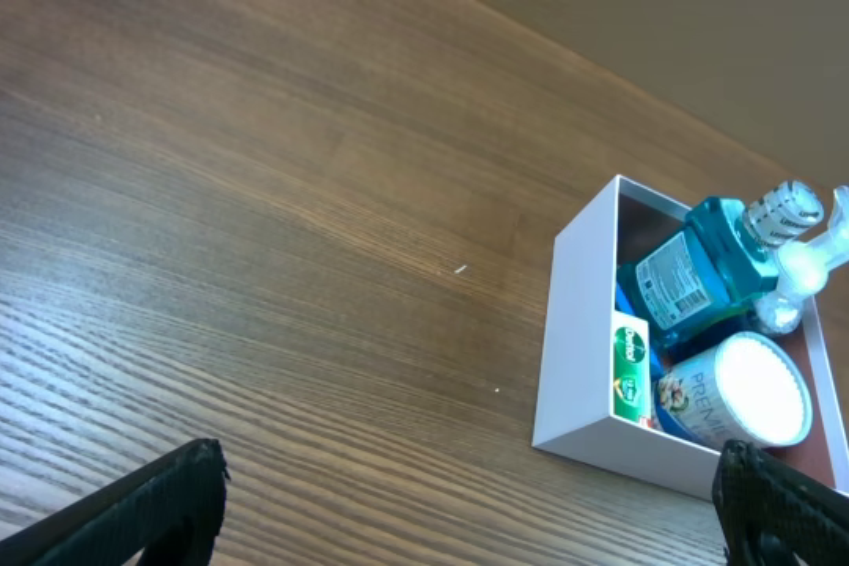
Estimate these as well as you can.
Project the fingertip-to-round white-lidded jar at (731, 393) vector onto the approach axis: how long is it (mm)? No need to be exact. Return JSON.
Answer: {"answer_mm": 203}
If you want to line up with the teal bottle at (700, 280), is it a left or a right move? Return JSON.
Answer: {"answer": "right"}
left/right distance from the fingertips to the round white-lidded jar at (731, 393)
[mm] No need to be exact. Return JSON. Positive means right.
Answer: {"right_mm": 174}
